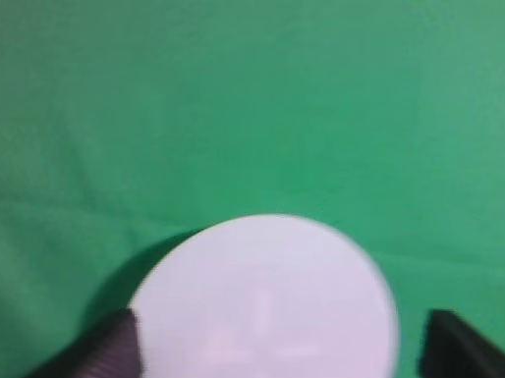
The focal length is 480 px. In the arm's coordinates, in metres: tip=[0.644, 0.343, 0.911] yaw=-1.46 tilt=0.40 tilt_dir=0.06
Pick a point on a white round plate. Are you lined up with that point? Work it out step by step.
White round plate: pixel (268, 326)
Going straight down, the gripper lands at: (277, 296)
Offset right in the picture ≈ -0.005 m
Offset up in the picture ≈ -0.014 m
Picture right, in the arm's axes = (cos(yaw), sin(yaw)) = (cos(-1.46), sin(-1.46)) = (0.111, -0.994)
Picture up, in the arm's axes = (-sin(yaw), cos(yaw)) = (0.994, 0.111)
Move = offset right × picture right + offset up × picture up = -0.005 × (0.111, -0.994) + (-0.014) × (0.994, 0.111) = (-0.014, 0.003) m
New position = tip + move = (0.644, 0.343) + (-0.014, 0.003) = (0.630, 0.346) m
Distance to move = √((-0.014)² + 0.003²) = 0.014 m
Lined up (within 0.02 m)? 0.014 < 0.02, so yes
